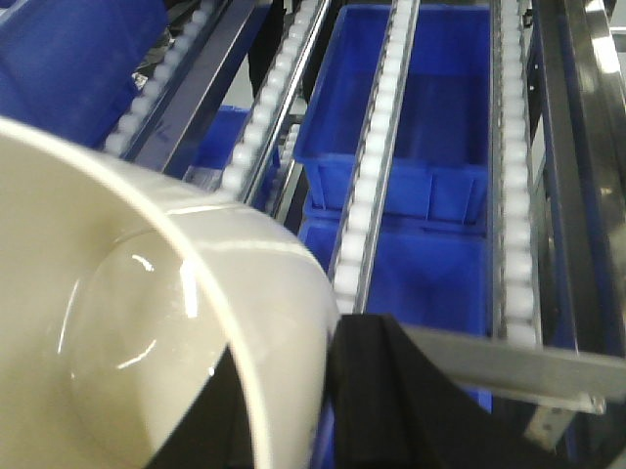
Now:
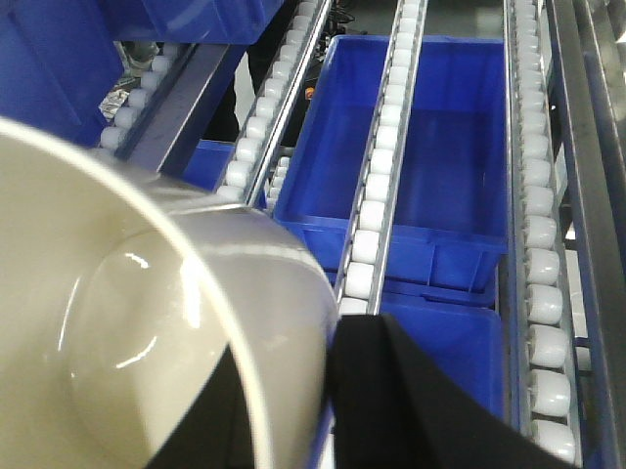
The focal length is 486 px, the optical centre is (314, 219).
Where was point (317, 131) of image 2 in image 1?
[328, 89]
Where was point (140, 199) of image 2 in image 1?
on the gripper
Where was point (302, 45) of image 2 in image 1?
[319, 2]
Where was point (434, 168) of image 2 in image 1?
[432, 124]
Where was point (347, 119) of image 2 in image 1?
[354, 82]
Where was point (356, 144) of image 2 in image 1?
[362, 103]
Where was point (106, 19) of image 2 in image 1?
out of view
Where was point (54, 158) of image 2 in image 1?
on the gripper
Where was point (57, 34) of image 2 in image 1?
out of view
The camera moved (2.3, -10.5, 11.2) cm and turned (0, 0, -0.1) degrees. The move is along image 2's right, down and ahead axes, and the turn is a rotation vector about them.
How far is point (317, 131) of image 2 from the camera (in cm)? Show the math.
Same point in image 1: (328, 89)
Lens distortion: small
Without the rotation = (328, 89) rotated by (0, 0, 0.1) degrees = (328, 89)
Parallax in y = 89 - 131 = -42 px
Pixels from centre = 89 - 219 = -130 px
Depth = (focal length * move down - pixels from centre * move ahead) / parallax = (486 * (-10.5) - (-130) * 11.2) / (-42) = (-5103 - (-1456)) / (-42) = -3647 / (-42) = 86.8 cm
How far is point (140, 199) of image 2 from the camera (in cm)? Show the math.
Same point in image 1: it moves with the camera, so can't triangulate
Estimated depth ≈ 7.5 cm
